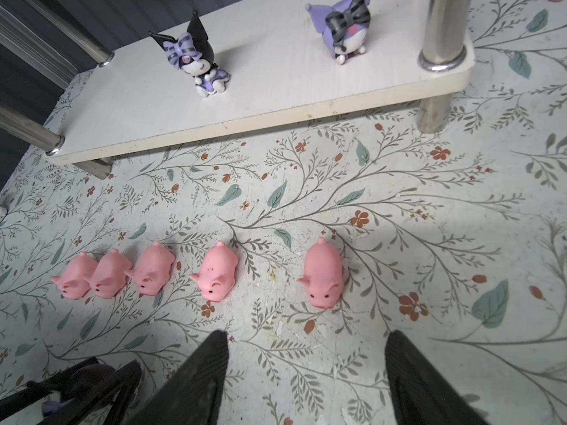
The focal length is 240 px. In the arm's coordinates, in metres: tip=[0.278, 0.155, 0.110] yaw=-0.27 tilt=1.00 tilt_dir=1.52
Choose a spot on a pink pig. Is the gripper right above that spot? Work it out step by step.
Pink pig: at (214, 279)
Spot straight below the gripper: (347, 343)
Gap right in the picture ≈ -0.107 m
Gap up in the picture ≈ 0.047 m
Picture right, in the arm's axes = (cos(yaw), sin(yaw)) = (cos(-0.27), sin(-0.27)) = (0.964, -0.267)
Picture up, in the arm's axes = (-sin(yaw), cos(yaw)) = (0.267, 0.964)
Move = gap right * picture right + gap up * picture up = -0.107 * (0.964, -0.267) + 0.047 * (0.267, 0.964) = (-0.091, 0.074) m
Target = tip + move = (0.278, 0.155) + (-0.091, 0.074) = (0.187, 0.229) m
Distance to move = sqrt((-0.091)^2 + 0.074^2) = 0.117 m
Lined up (within 0.02 m)? 0.117 >= 0.02, so no
